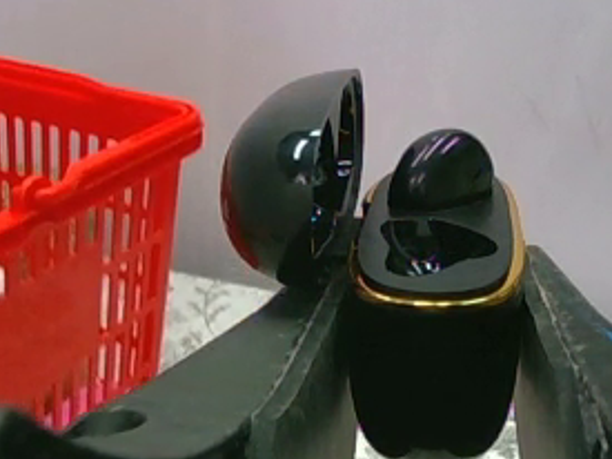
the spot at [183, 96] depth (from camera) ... 84 cm
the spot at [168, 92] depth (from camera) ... 84 cm
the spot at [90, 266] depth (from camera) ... 53 cm
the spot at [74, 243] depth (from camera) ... 50 cm
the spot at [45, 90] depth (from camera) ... 61 cm
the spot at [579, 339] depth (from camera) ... 10 cm
